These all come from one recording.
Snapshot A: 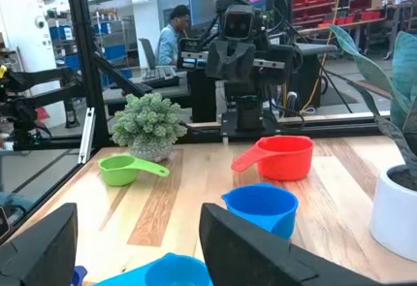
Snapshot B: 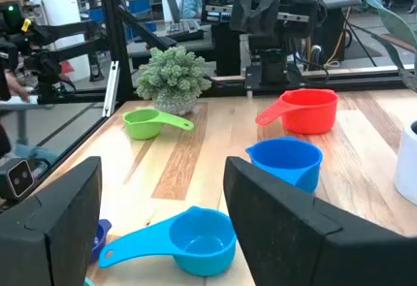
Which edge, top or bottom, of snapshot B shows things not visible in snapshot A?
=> bottom
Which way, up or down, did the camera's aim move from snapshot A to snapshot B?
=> down
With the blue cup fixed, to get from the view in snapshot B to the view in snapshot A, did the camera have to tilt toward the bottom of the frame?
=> no
